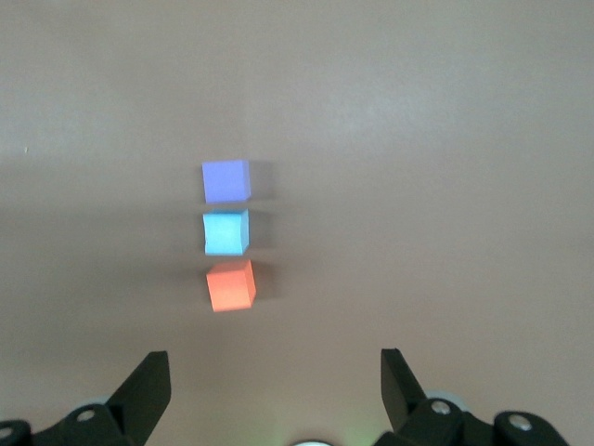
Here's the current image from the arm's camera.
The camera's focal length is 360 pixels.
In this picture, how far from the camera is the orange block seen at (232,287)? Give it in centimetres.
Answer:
Approximately 56.7 centimetres.
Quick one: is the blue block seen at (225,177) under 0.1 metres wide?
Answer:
Yes.
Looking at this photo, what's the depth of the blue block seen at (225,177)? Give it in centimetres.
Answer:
Approximately 52.3 centimetres.
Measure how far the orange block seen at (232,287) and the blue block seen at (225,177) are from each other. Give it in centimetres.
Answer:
Approximately 17.4 centimetres.
